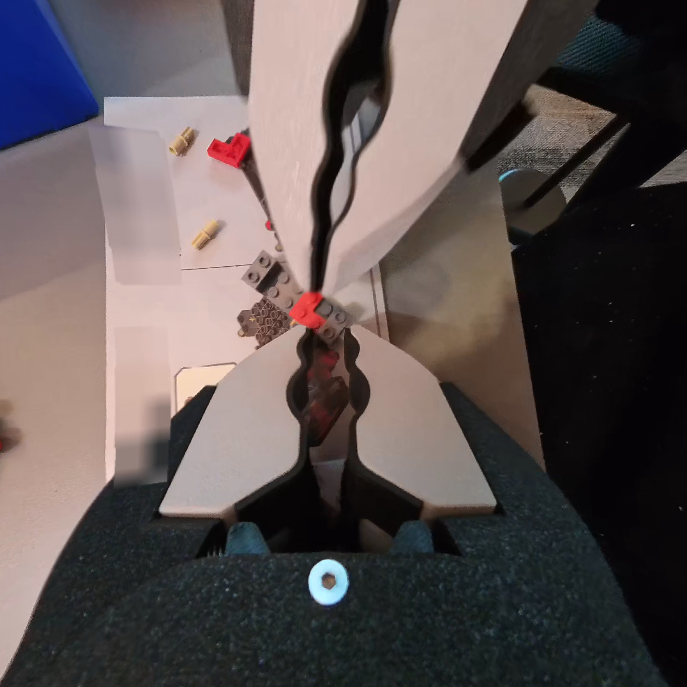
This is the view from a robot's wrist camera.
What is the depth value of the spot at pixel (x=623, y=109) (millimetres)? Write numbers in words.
two hundred sixty-five millimetres
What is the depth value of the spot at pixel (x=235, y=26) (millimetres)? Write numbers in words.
eighty-three millimetres
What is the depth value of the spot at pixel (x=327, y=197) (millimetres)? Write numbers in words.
one hundred four millimetres
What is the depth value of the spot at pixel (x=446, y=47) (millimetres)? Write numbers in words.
seventy-eight millimetres
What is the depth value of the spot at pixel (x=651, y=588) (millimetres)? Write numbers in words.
one hundred forty-eight millimetres
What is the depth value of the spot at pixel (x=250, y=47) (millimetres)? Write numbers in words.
eighty-four millimetres
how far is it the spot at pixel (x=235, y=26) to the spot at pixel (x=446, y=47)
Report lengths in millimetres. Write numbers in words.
fifty-two millimetres
